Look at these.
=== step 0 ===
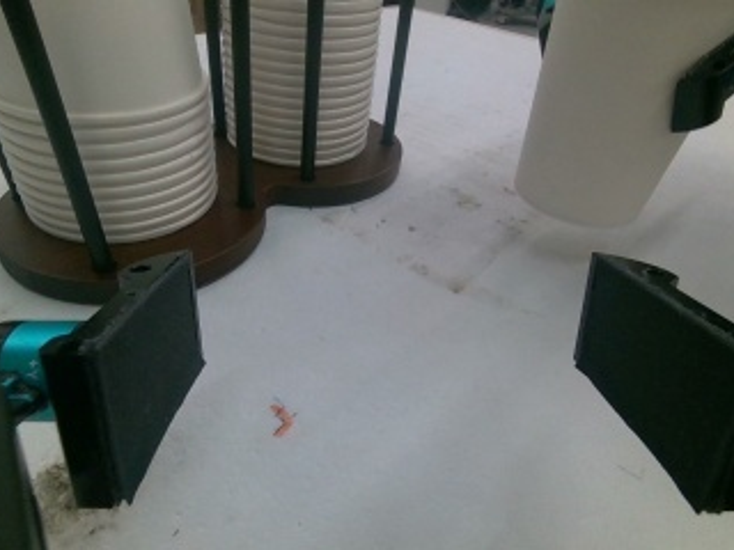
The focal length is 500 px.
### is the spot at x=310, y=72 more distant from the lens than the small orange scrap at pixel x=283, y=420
yes

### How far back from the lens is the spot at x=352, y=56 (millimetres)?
226

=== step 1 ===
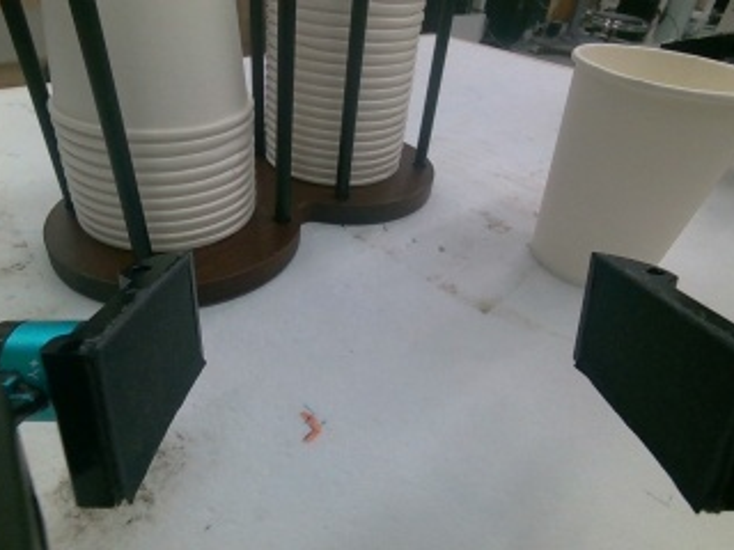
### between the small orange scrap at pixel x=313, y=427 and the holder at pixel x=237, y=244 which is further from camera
holder

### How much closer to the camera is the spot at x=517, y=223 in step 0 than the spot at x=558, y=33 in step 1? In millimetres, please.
3783

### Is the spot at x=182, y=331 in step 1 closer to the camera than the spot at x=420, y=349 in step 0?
yes

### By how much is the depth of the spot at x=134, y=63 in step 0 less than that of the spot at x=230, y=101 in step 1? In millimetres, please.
28

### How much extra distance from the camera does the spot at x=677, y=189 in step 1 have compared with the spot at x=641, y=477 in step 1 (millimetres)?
42

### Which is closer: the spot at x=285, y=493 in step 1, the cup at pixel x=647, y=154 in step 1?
spot at x=285, y=493 in step 1

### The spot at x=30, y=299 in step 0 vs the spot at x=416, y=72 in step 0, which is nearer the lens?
spot at x=30, y=299 in step 0

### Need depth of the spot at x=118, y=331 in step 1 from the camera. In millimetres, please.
68

